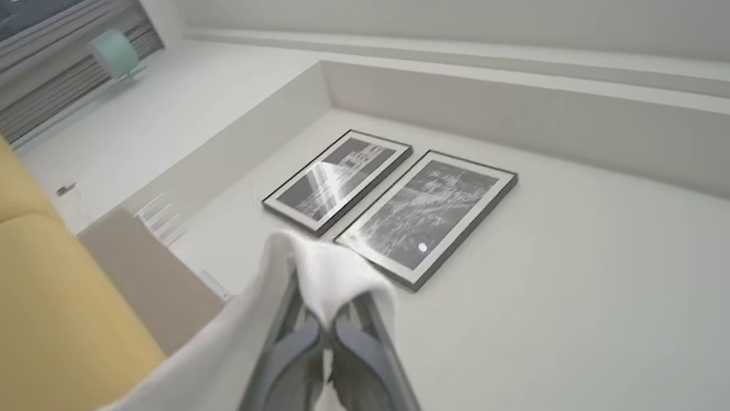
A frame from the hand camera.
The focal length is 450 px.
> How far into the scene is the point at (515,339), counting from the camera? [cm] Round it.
128 cm
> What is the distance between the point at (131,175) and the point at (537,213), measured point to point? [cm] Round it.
170 cm
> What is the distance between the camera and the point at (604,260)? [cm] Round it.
141 cm
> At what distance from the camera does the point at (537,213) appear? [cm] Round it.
161 cm
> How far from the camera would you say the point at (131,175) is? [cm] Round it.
196 cm
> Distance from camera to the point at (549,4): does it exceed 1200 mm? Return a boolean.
true
